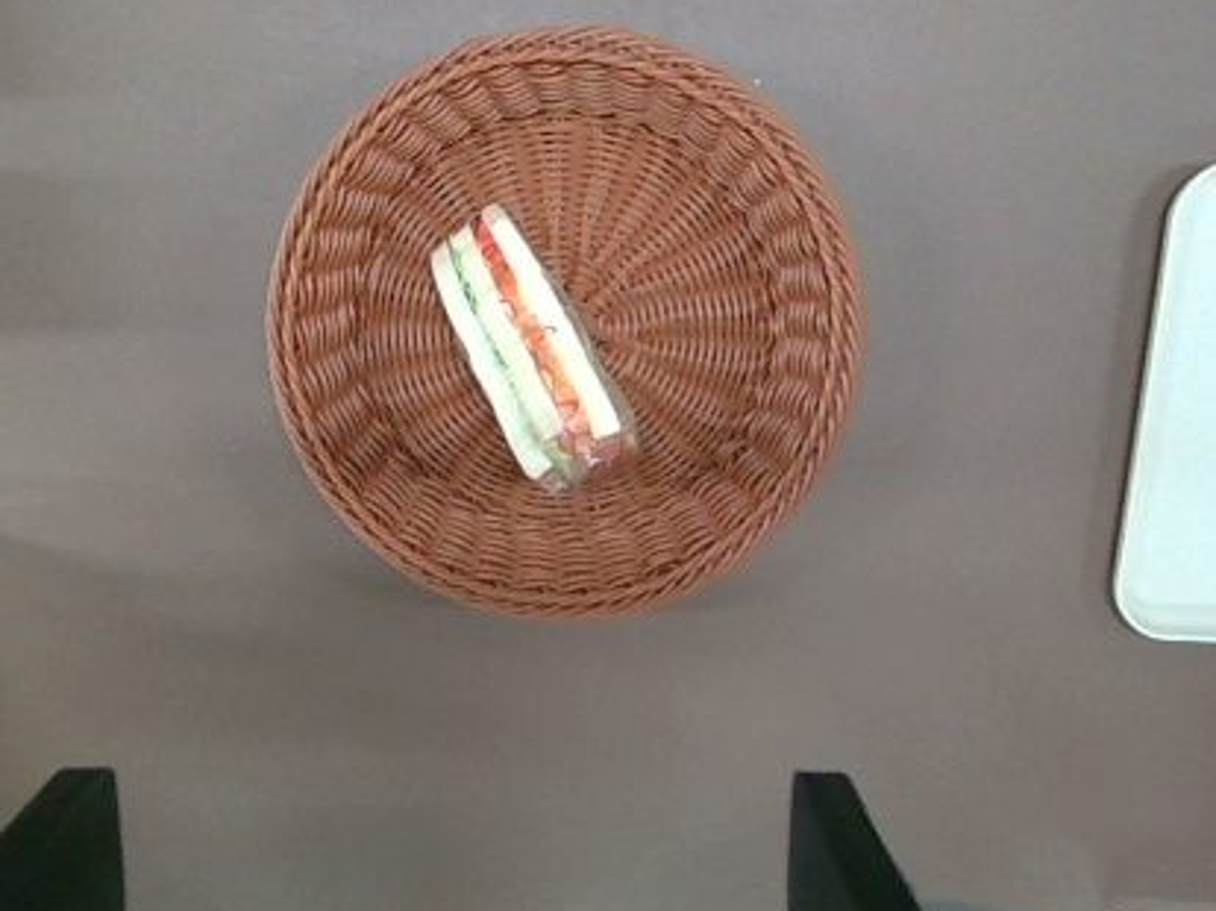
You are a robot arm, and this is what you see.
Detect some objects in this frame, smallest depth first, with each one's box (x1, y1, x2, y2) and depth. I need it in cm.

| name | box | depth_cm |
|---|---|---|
| wrapped sandwich | [432, 206, 637, 491] | 50.3 |
| round brown wicker basket | [267, 26, 864, 617] | 59.4 |

